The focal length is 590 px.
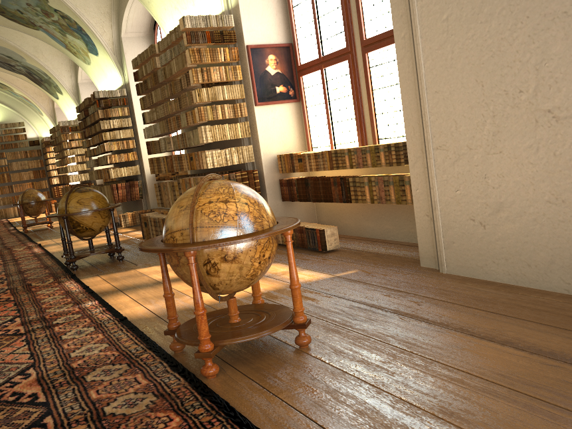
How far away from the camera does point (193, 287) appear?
4184mm

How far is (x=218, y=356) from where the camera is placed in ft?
15.4

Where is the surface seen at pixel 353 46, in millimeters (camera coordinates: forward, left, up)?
(8635, -984, 2456)

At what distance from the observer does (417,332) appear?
4562mm

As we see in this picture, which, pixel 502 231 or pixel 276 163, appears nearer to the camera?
pixel 502 231

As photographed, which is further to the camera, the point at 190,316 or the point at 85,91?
the point at 85,91

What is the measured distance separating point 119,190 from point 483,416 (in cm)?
1486

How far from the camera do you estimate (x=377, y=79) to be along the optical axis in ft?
27.2

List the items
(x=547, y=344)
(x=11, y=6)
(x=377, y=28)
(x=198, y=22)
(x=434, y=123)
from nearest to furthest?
(x=547, y=344)
(x=434, y=123)
(x=377, y=28)
(x=198, y=22)
(x=11, y=6)

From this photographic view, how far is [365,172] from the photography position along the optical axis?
29.5ft

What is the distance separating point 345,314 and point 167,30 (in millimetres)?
9266

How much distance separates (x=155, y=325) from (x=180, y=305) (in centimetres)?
67

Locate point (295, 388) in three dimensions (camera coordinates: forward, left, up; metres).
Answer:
(3.85, -0.06, -1.14)

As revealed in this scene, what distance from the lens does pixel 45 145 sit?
30.3m

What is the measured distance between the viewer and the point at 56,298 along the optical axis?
309 inches

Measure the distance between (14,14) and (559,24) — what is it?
58.3 feet

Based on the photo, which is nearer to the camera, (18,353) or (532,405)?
(532,405)

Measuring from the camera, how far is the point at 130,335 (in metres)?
5.61

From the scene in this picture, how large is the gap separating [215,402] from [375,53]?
19.4 ft

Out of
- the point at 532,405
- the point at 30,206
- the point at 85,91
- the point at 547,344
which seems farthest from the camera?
the point at 85,91

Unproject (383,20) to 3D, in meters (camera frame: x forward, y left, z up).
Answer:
(7.96, -1.32, 2.62)

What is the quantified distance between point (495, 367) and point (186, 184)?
7.93 meters

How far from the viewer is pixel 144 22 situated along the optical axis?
1650 cm
